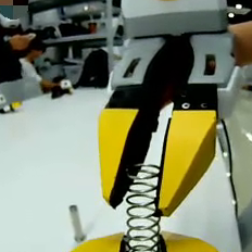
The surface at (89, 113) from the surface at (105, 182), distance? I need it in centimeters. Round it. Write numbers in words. ninety-three centimetres
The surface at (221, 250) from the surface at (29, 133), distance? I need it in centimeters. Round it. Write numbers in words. seventy-one centimetres
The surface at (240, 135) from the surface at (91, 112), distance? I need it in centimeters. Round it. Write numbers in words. two hundred twenty-six centimetres
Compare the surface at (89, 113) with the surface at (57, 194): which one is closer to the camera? the surface at (57, 194)
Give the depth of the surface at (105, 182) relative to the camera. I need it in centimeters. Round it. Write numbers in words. ten centimetres
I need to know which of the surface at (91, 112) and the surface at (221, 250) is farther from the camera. the surface at (91, 112)
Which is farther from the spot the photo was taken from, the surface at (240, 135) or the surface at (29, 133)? the surface at (240, 135)
